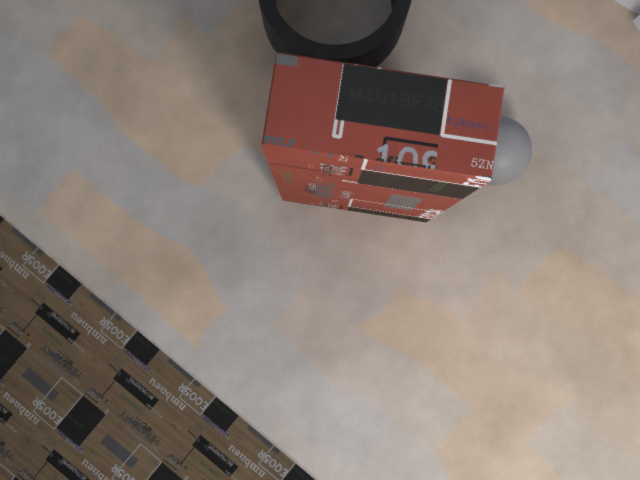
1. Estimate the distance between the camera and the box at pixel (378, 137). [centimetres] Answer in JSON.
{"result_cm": 31.6}
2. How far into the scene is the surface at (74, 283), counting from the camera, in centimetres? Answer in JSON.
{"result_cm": 130.7}
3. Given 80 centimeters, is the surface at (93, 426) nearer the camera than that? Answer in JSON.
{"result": false}
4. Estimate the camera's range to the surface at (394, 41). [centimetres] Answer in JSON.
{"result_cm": 49.1}
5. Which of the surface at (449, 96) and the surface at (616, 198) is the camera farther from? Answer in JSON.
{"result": "surface at (616, 198)"}
